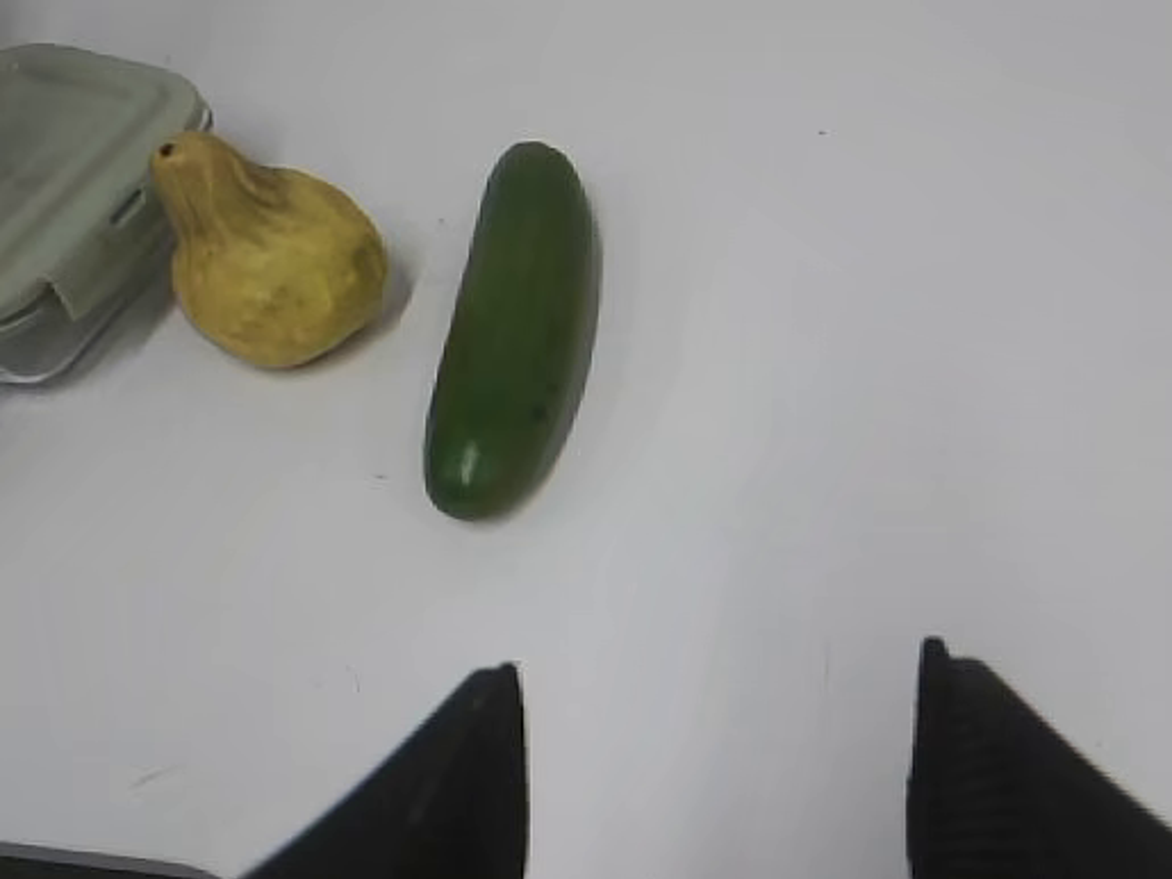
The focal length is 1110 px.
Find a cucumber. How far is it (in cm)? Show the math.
Position in the image: (513, 322)
Endpoints: (450, 318), (589, 354)
Apparent size = sqrt((589 - 450)^2 + (354 - 318)^2) = 144 px
Actual size: about 5.3 cm
Distance from the camera = focal length * actual size / apparent size = 1110 * 5.3 / 144 = 40.9 cm
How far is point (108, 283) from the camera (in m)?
0.413
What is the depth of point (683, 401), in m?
0.433
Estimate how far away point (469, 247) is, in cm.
47.7
